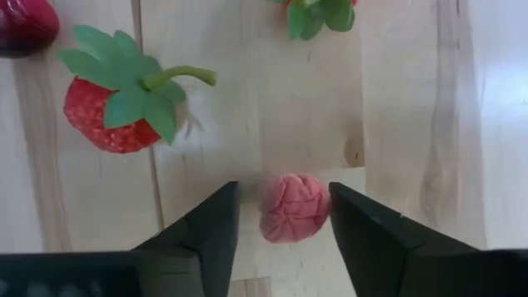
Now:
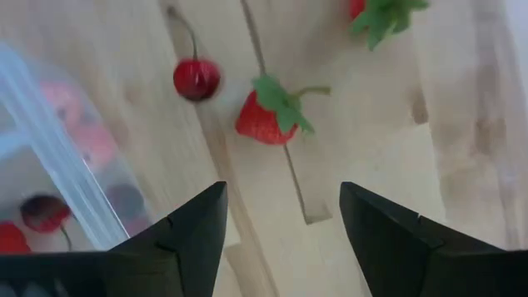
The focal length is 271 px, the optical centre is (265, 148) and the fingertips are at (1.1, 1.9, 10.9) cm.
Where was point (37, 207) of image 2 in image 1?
out of view
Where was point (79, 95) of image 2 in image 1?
out of view
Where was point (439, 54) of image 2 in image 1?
[389, 77]
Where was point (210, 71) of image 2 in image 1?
[30, 9]
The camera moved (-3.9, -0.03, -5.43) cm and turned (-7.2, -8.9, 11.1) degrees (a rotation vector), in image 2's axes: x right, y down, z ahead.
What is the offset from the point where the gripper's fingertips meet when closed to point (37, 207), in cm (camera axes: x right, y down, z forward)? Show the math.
Match in image 1: out of view, so can't triangulate
Depth by eye ~ 16.1 cm
Right of the camera ~ -13.7 cm
Down from the camera ~ 3.5 cm
From the fingertips = (right, down, depth) - fingertips = (-13.7, 3.5, 16.1) - (1.1, 1.9, 10.9) = (-14.8, 1.6, 5.2) cm
Between the fingers? no
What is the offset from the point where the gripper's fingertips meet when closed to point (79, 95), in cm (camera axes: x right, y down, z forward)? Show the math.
Match in image 1: out of view, so can't triangulate
Depth by eye ~ 15.9 cm
Right of the camera ~ -11.1 cm
Down from the camera ~ -3.2 cm
From the fingertips = (right, down, depth) - fingertips = (-11.1, -3.2, 15.9) - (1.1, 1.9, 10.9) = (-12.2, -5.1, 5.0) cm
Between the fingers? no
